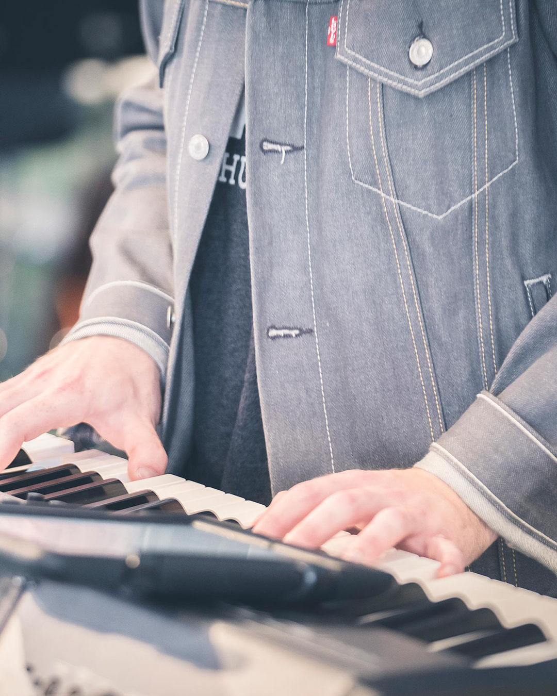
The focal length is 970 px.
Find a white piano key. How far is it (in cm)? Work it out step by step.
Pixel: (59, 461)
Endpoints: (2, 471), (109, 455)
Size in the image = √((109 - 2)² + (471 - 455)²) = 108 px
Actual size ≈ 8.7 cm
Distance from the camera = focal length · actual size / size in the image = 970 · 8.7 / 108 = 78.1 cm
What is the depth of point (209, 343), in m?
0.92
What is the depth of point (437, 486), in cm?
65.5
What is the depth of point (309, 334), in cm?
80.9
